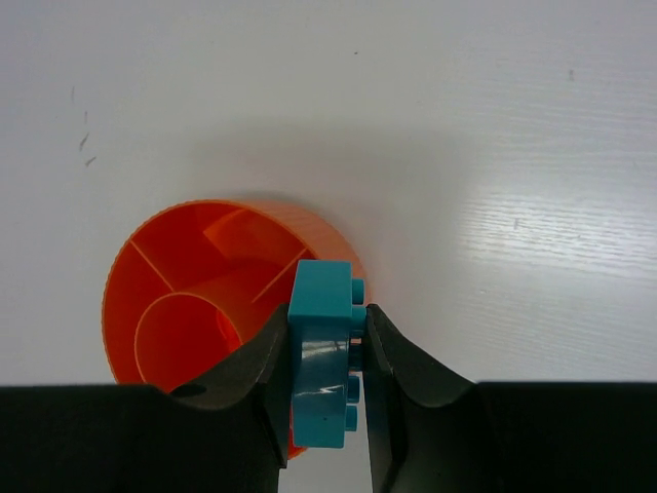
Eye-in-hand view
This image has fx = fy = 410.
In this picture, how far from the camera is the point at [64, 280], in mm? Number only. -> 356
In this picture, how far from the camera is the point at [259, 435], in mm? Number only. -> 65
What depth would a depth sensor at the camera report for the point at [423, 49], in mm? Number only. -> 259
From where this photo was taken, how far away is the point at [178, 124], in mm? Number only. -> 309
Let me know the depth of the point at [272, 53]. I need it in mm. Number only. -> 284
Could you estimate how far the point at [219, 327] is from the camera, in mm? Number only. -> 265
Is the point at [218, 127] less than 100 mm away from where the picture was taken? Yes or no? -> No
